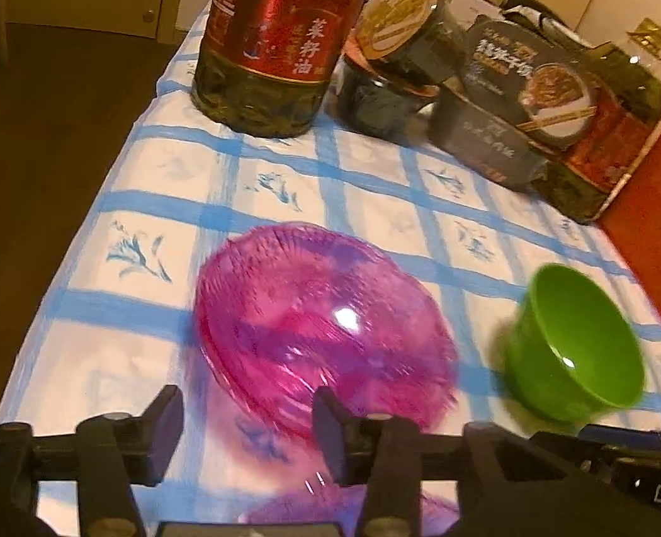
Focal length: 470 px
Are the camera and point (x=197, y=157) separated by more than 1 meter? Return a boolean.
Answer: false
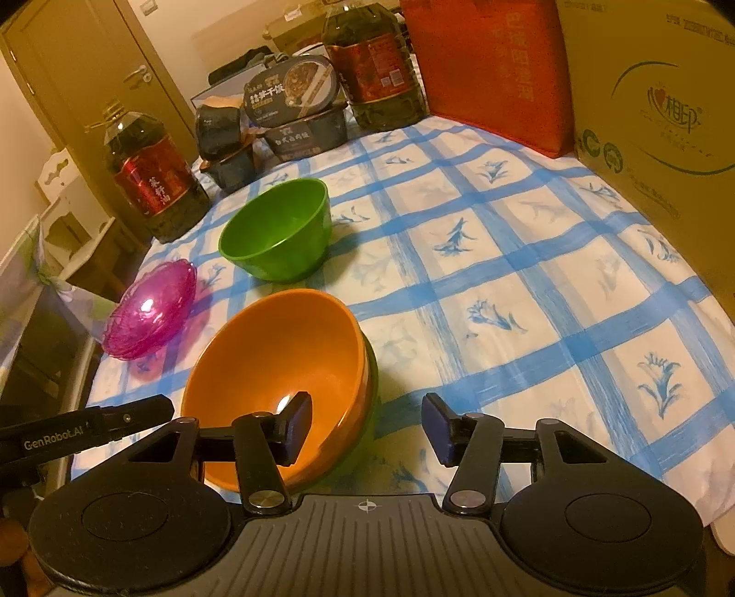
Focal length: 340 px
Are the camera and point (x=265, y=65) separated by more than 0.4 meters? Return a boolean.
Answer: true
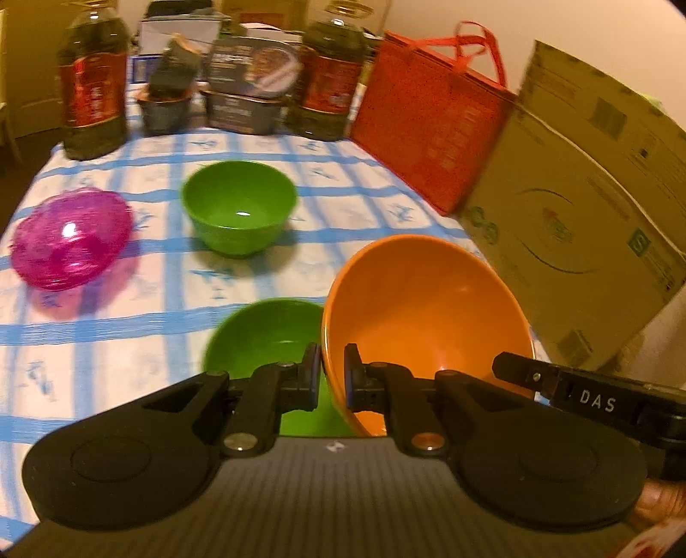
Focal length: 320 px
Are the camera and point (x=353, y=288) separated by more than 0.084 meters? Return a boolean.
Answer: true
